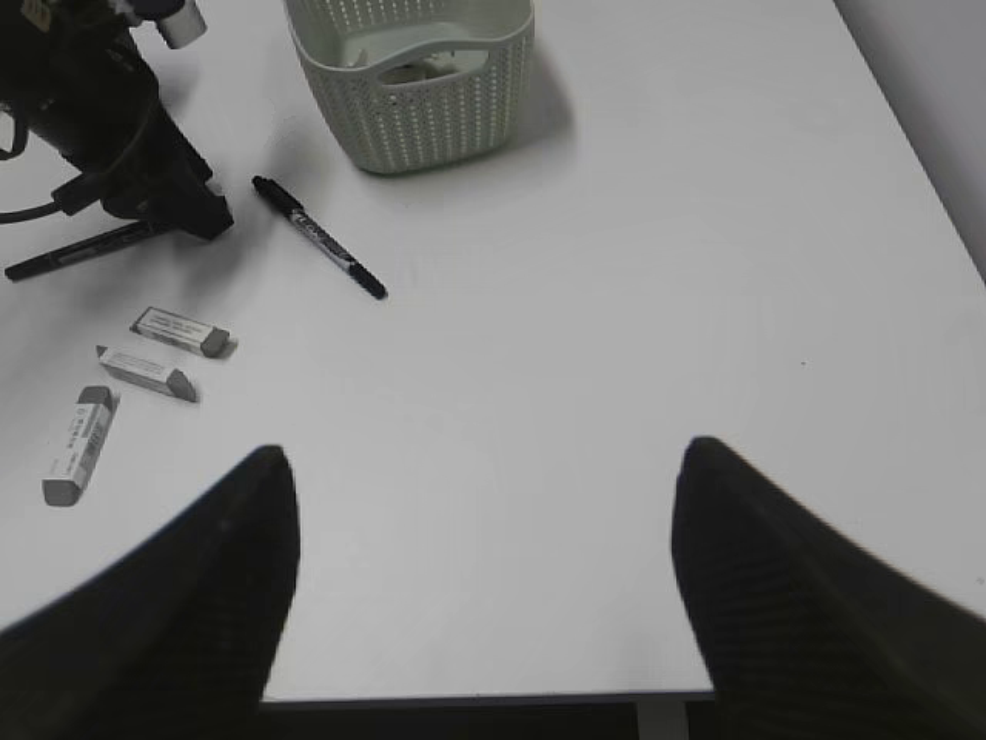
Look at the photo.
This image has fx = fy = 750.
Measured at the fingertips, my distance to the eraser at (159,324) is 368 mm.
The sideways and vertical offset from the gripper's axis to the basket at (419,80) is 35 mm to the left and 25 mm up.
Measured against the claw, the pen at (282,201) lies left.
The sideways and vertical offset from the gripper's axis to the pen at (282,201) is 127 mm to the left and 48 mm down.
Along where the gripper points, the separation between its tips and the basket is 399 mm.
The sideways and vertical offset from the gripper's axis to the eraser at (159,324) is 182 mm to the left and 98 mm down.
